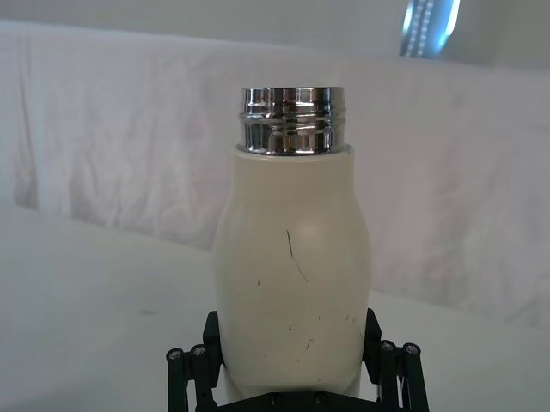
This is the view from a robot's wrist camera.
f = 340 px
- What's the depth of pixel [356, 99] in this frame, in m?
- Relative to the camera, pixel [356, 99] sits at a depth of 0.463 m.
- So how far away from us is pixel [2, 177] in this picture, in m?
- From the lens, pixel [2, 177] is about 0.679 m away.
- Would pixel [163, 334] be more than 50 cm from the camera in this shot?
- Nope.
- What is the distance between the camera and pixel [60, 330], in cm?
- The estimated depth of pixel [60, 330] from the camera is 33.6 cm.
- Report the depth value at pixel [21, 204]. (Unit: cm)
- Pixel [21, 204] sits 68.8 cm from the camera.
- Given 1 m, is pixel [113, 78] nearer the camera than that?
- Yep.
